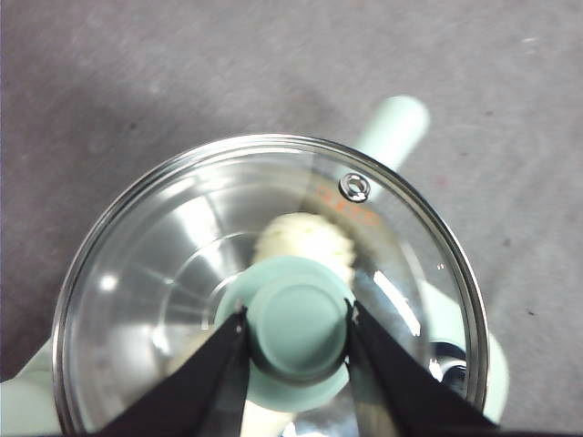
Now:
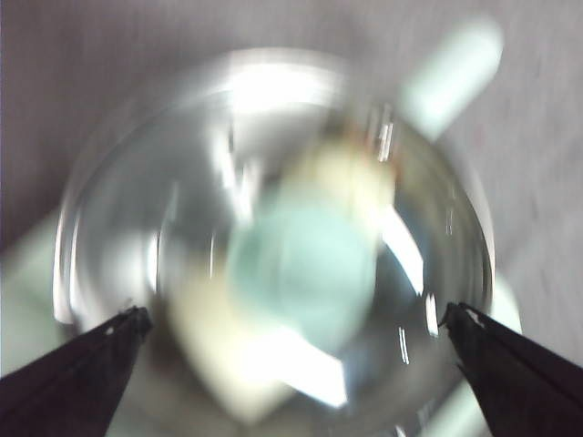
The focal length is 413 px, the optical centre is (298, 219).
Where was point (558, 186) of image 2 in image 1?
[527, 215]
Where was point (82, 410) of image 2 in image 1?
on the gripper
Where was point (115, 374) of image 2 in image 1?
on the gripper
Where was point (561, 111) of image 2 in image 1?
[520, 147]
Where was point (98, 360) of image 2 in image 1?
on the gripper
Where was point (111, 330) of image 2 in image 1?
on the gripper
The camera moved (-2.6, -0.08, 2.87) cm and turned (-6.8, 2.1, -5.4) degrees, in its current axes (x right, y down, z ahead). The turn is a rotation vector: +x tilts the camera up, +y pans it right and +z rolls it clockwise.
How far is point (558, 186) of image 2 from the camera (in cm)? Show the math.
In image 1: (527, 215)
Lens distortion: small
Without the rotation = (527, 215) rotated by (6.8, -2.1, 5.4) degrees = (510, 187)
Parallax in x = 510 − 558 = -48 px
Pixels from centre = 510 − 298 = 212 px
Depth = (focal length × move right − pixels from centre × move ahead) / parallax = (413 × (-2.6) − 212 × 2.87) / (-48) = (-1073.8 − 608.44) / (-48) = -1682.24 / (-48) = 35.0 cm
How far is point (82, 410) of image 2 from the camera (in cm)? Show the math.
In image 1: it moves with the camera, so can't triangulate
Depth by eye ≈ 9.4 cm
